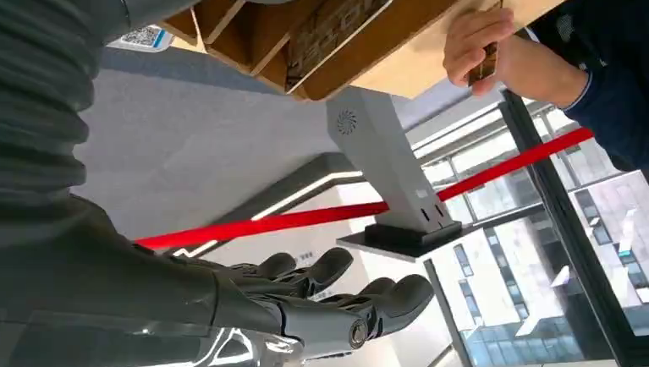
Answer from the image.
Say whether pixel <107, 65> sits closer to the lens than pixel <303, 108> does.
Yes.

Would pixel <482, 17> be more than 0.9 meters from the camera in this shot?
No.

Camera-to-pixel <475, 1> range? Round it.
0.41 meters.

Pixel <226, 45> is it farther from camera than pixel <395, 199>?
No.

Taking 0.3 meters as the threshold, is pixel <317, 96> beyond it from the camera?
No.

